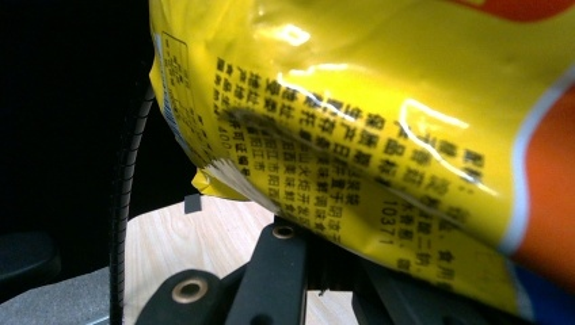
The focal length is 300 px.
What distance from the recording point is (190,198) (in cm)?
41.1

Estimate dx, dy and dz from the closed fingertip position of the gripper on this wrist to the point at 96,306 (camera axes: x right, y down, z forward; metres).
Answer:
(-0.715, 0.530, 0.973)

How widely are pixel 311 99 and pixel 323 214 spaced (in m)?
0.025

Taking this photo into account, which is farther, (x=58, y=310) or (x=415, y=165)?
(x=58, y=310)

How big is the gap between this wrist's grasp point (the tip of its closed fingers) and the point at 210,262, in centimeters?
21.5

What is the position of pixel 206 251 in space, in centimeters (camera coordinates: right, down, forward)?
(-8.3, 9.2, 30.4)

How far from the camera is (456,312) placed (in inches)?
2.13

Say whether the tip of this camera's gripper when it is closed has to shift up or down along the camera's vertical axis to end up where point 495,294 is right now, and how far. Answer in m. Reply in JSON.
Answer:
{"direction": "down", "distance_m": 0.017}

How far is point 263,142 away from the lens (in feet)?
0.198

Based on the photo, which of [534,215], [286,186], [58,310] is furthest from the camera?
[58,310]

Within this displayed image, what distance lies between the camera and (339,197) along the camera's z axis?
5.9 cm

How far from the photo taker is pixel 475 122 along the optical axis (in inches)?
1.81

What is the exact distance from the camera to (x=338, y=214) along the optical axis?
6.1cm

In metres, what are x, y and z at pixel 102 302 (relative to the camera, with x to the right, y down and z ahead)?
(-0.695, 0.529, 1.100)

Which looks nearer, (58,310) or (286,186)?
(286,186)

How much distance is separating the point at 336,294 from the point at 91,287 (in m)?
1.311

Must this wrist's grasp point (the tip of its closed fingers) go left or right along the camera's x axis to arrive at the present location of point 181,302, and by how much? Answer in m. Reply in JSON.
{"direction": "left", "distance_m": 0.029}

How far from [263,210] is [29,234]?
231 millimetres

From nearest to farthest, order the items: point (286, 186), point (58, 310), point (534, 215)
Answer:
point (534, 215) < point (286, 186) < point (58, 310)

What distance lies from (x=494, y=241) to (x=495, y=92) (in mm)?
23

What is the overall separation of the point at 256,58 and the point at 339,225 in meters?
0.037

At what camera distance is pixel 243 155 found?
2.50 inches

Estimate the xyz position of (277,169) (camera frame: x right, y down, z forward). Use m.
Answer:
(-0.002, 0.002, 0.062)

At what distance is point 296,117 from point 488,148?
0.030 meters

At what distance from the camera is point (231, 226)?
0.340 meters

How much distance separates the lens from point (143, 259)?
30.3 centimetres

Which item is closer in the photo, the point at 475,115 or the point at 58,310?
the point at 475,115
